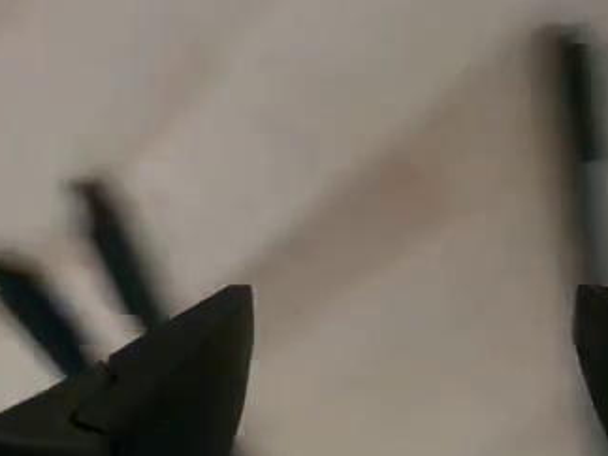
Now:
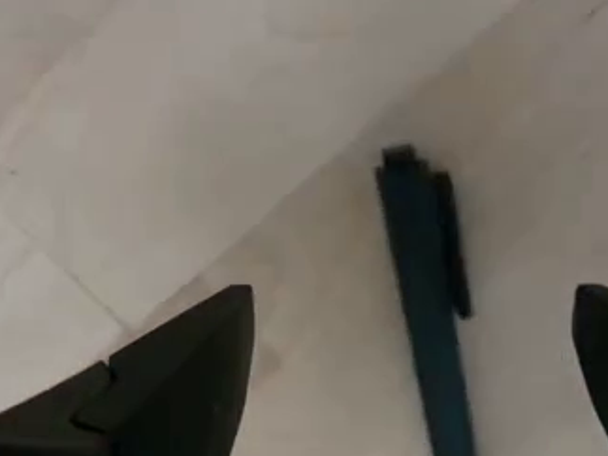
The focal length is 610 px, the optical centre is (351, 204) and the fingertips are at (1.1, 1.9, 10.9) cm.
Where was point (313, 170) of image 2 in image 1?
[487, 43]
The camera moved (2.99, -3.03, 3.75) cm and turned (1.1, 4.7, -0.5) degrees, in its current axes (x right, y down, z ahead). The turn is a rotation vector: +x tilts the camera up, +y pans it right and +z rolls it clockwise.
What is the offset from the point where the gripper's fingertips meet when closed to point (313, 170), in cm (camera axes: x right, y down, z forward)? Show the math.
Match in image 1: (487, 43)
Lens distortion: small
With the camera's turn undone = (487, 43) rotated by (-1.1, -4.7, 0.5) degrees = (436, 59)
Parallax in x = 436 - 313 = 123 px
Pixels from centre = 436 - 351 = 85 px
Depth = (focal length × move right - pixels from centre × move ahead) / parallax = (610 × 2.99 - 85 × 3.75) / 123 = (1823.9 - 318.75) / 123 = 1505.15 / 123 = 12.2 cm
Right of the camera = (x - centre x) × depth / focal length = (313 - 351) × 12.2 / 610 = -0.8 cm
Down from the camera = (y - centre y) × depth / focal length = (170 - 204) × 12.2 / 610 = -0.7 cm
From the fingertips = (right, down, depth) - fingertips = (-0.8, -0.7, 12.2) - (1.1, 1.9, 10.9) = (-1.9, -2.6, 1.3) cm
Would the fingertips close on that exact spot? no
